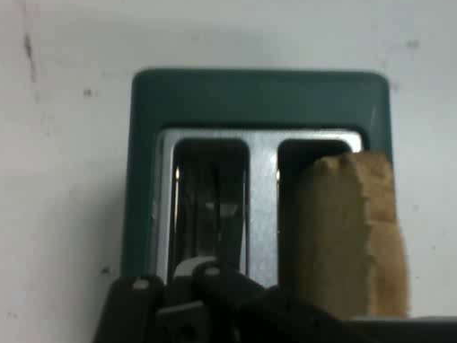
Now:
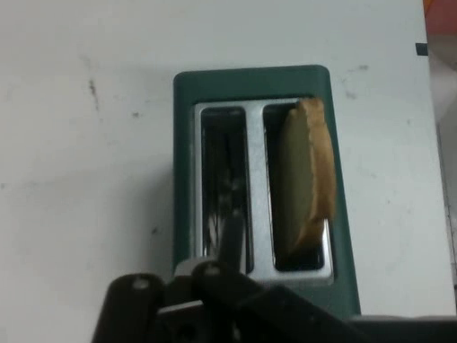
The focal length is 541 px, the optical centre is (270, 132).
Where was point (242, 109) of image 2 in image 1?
[244, 143]
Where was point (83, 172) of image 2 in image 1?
[9, 174]
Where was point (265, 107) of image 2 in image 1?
[282, 143]
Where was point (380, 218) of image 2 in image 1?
[422, 267]
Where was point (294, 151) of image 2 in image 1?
[327, 231]
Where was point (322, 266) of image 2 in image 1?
out of view
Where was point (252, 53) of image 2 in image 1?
[258, 11]
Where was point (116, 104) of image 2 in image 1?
[60, 74]
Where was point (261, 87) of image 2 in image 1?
[277, 107]
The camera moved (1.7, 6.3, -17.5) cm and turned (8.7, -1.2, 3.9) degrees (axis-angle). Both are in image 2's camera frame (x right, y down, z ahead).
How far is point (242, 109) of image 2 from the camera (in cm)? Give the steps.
Match in image 1: (244, 143)
Lens distortion: small
Without the rotation = (244, 143) rotated by (-8.7, 1.2, -3.9) degrees = (259, 227)
Disparity in y = 227 − 109 = 118 px
Pixels from centre = 227 − 132 = 95 px
Depth = (focal length × move down − pixels from centre × move ahead) / disparity = (541 × 6.3 − 95 × (-17.5)) / 118 = (3408.3 − (-1662.5)) / 118 = 5070.8 / 118 = 43.0 cm
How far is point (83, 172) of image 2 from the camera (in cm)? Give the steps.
Match in image 1: (9, 174)
Lens distortion: small
Without the rotation = (9, 174) rotated by (-8.7, 1.2, -3.9) degrees = (23, 275)
Disparity in y = 275 − 172 = 103 px
Pixels from centre = 275 − 132 = 143 px
Depth = (focal length × move down − pixels from centre × move ahead) / disparity = (541 × 6.3 − 143 × (-17.5)) / 103 = (3408.3 − (-2502.5)) / 103 = 5910.8 / 103 = 57.4 cm
